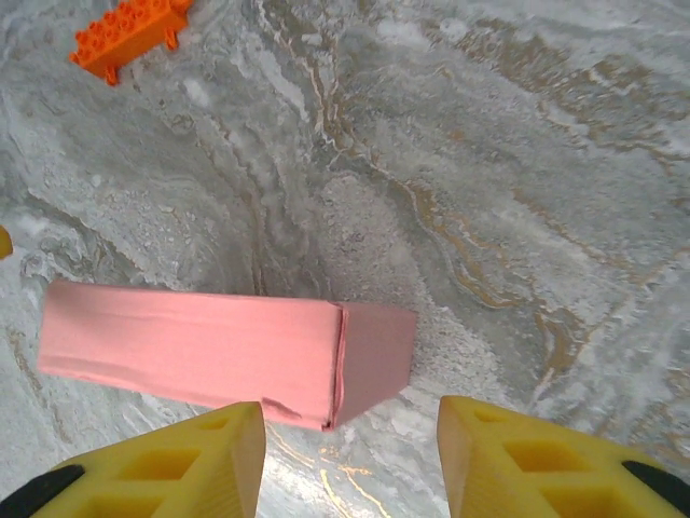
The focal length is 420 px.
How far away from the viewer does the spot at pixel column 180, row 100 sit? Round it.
32 centimetres.
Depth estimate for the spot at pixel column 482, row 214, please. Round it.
23 centimetres.
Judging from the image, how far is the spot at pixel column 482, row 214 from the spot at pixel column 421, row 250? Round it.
4 centimetres.
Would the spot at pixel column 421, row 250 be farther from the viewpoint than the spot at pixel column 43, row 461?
No.
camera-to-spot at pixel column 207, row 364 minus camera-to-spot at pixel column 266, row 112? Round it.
-13 centimetres.
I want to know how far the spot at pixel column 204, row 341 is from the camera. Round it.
16 centimetres.
